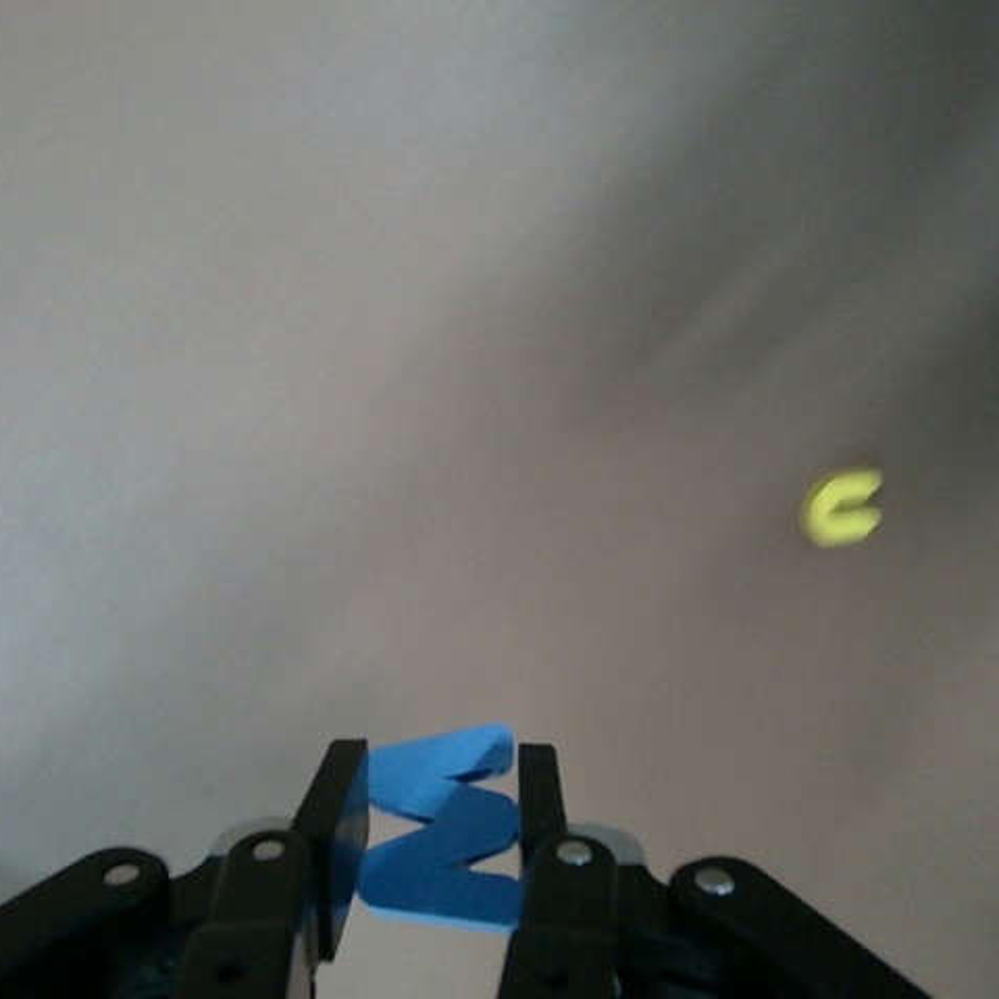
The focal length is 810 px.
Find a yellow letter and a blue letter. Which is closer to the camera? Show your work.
Yellow letter: at (839, 506), depth ≈ 29.7 cm
Blue letter: at (438, 827), depth ≈ 14.5 cm
Depths: 14.5 < 29.7
Closer to the camera: blue letter
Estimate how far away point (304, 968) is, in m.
0.099
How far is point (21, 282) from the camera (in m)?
0.249
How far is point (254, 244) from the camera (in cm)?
25.3
